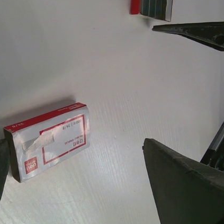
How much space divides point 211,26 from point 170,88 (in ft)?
0.430

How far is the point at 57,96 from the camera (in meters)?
0.174

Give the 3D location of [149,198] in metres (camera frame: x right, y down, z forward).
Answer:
(0.053, 0.125, 0.338)

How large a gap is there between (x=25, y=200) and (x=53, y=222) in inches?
1.69

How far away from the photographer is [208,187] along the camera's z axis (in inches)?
3.16

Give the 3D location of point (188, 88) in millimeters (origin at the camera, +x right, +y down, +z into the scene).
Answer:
(119, -37, 382)

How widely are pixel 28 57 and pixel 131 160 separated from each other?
0.590ft

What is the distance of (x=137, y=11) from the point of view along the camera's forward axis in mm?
227

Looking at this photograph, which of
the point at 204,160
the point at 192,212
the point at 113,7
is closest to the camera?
the point at 192,212

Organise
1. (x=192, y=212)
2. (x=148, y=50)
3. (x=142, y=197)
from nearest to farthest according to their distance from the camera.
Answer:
(x=192, y=212)
(x=148, y=50)
(x=142, y=197)

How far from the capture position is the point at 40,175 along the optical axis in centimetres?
17.4

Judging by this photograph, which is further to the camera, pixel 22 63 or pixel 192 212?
pixel 22 63

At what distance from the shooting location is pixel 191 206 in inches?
3.59

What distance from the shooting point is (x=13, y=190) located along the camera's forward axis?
6.14 inches

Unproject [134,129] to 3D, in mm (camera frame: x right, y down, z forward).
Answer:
(25, 20, 272)

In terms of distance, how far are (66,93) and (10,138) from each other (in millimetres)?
60

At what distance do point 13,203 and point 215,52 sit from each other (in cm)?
43.1

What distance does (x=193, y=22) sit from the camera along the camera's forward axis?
351mm

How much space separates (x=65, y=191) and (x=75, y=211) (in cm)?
2.9

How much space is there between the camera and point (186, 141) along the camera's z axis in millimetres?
417

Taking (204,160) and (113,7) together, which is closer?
(113,7)

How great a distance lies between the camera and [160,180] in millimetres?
123
